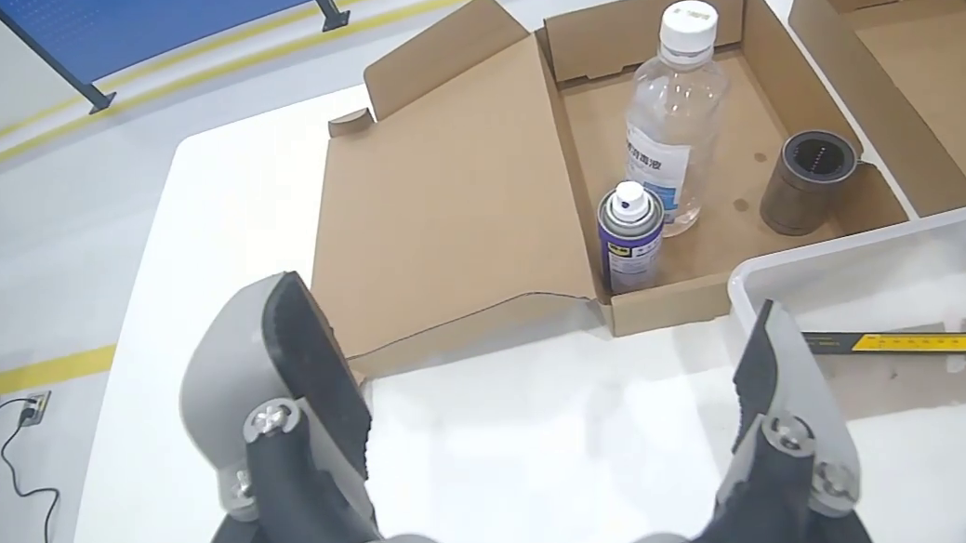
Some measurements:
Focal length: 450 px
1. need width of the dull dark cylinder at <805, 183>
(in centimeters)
Around 5.7 centimeters across.
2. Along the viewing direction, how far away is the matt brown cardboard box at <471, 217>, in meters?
About 0.382 meters.
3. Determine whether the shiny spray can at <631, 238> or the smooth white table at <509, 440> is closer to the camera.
The shiny spray can is in front.
